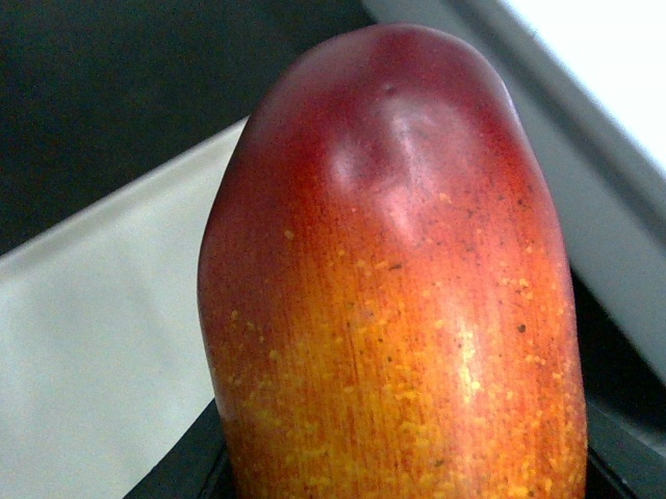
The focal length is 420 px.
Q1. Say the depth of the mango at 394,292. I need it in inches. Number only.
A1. 2.2

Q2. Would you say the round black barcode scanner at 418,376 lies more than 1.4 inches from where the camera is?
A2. Round black barcode scanner not visible

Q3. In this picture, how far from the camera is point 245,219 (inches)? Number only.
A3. 2.5

